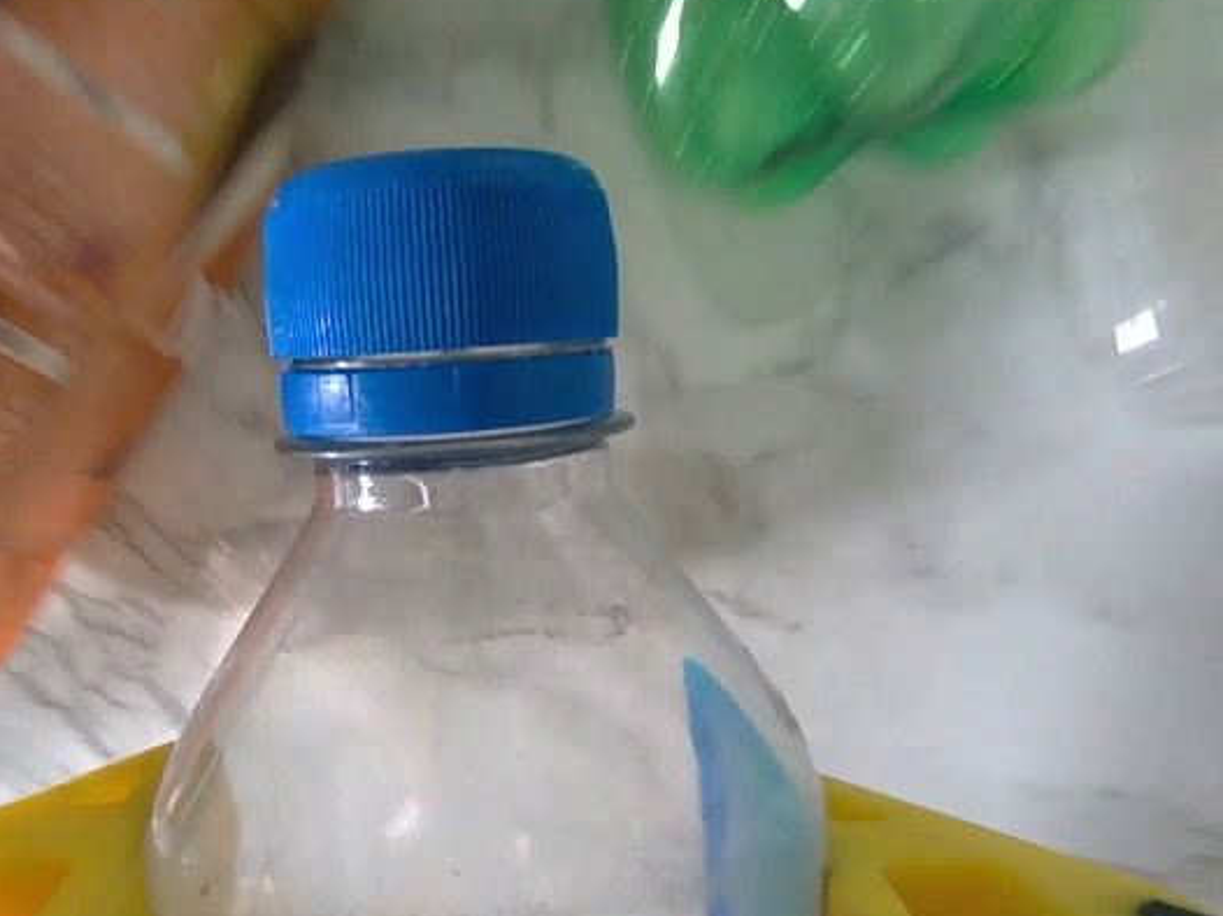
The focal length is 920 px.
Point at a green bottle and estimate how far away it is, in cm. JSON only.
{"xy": [800, 29], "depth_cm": 10.3}
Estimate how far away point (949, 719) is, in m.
0.151
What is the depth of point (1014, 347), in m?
0.149
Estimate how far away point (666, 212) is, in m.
0.153
